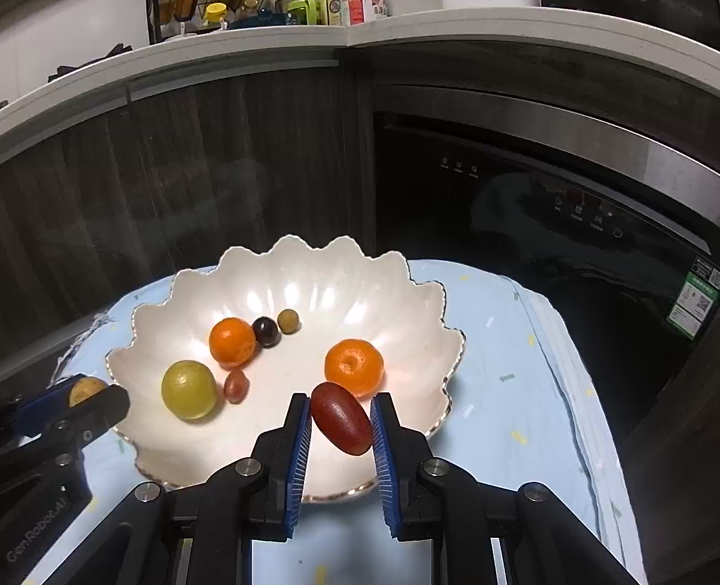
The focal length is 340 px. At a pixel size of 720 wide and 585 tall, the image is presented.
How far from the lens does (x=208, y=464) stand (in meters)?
0.206

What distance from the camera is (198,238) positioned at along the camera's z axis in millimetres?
524

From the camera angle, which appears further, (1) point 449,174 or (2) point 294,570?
(1) point 449,174

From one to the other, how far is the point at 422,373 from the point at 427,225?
36.8 centimetres

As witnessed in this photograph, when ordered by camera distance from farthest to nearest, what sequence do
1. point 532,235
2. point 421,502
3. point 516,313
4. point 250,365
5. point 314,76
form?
point 314,76, point 532,235, point 516,313, point 250,365, point 421,502

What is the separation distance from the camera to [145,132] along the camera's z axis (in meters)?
0.384

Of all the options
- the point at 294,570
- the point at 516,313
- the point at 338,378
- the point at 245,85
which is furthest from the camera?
the point at 245,85

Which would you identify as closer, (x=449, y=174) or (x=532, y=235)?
(x=532, y=235)

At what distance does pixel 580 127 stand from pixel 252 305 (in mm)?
411

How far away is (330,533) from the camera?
0.178 metres

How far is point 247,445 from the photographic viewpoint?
0.747 ft

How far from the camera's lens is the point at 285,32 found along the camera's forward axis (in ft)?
1.339

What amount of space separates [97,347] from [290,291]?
9.91 inches

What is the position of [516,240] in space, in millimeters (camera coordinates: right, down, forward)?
(216, -74, 428)

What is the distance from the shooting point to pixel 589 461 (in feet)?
0.633

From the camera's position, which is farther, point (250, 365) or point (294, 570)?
point (250, 365)

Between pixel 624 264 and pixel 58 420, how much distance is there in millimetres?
477

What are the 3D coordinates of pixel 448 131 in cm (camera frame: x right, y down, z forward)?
(13.2, -23.6, 44.7)

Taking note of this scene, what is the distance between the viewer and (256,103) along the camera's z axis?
468 mm

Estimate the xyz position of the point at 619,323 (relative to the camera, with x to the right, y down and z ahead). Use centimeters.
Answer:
(31.9, 3.2, 32.4)

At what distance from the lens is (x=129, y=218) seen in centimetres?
43.1

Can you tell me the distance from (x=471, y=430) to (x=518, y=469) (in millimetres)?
51

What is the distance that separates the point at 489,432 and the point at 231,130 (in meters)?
0.532
